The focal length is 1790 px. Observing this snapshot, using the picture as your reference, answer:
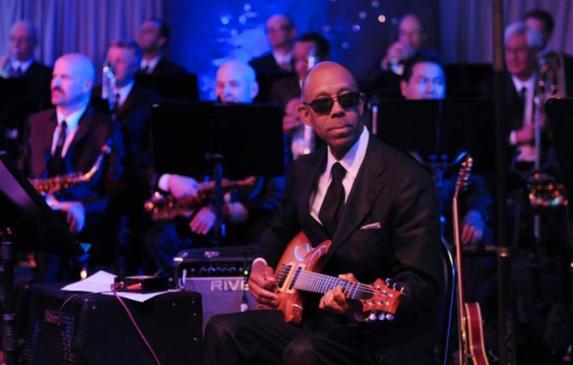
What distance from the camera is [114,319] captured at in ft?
27.2

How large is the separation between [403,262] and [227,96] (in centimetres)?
657

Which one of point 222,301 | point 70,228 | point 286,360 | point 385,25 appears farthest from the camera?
point 385,25

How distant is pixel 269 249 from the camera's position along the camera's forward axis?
869 cm

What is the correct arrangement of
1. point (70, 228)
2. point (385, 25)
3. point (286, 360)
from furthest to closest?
point (385, 25)
point (70, 228)
point (286, 360)

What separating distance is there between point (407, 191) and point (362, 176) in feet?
1.14

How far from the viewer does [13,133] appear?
15.6 metres

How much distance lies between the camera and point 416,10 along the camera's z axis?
2006 cm

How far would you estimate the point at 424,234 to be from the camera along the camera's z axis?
7.47m

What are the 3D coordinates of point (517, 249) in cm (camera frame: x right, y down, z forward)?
(183, 53, 1417)

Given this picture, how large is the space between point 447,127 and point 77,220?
2.76m

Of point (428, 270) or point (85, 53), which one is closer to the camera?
point (428, 270)

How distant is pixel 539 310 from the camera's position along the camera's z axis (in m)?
12.2

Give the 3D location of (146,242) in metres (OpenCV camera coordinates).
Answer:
(-1.06, 0.46, 13.62)

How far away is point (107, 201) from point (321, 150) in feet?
16.0

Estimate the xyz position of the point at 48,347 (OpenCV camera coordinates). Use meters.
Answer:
(-1.16, 0.81, 8.74)

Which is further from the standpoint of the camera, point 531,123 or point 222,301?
point 531,123

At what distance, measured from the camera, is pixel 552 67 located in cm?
1383

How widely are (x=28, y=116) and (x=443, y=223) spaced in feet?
12.3

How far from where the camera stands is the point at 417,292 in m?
7.25

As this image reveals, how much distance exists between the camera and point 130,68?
54.3 feet

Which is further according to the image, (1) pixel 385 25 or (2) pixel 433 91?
(1) pixel 385 25

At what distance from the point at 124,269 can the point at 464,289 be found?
239 inches
